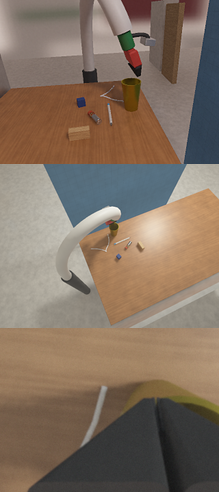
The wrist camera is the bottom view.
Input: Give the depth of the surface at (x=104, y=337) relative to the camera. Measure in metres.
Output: Close to 0.23 m.
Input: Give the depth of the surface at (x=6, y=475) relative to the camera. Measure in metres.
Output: Close to 0.27 m.
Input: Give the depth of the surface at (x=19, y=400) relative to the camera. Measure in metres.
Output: Close to 0.25 m.
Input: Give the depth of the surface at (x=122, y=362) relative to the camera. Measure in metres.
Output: Close to 0.23 m.
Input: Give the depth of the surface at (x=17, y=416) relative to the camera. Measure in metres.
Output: Close to 0.25 m.
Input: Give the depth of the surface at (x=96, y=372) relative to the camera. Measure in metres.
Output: Close to 0.24 m.
